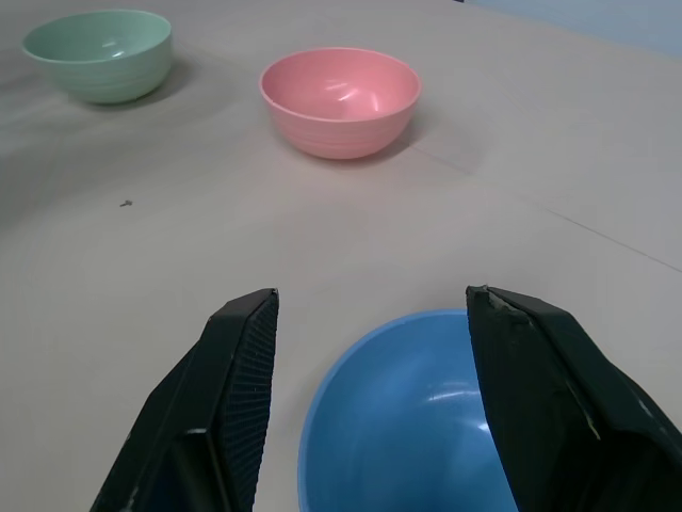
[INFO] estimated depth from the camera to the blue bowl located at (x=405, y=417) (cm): 19.6
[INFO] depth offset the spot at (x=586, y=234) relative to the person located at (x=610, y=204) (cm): not in view
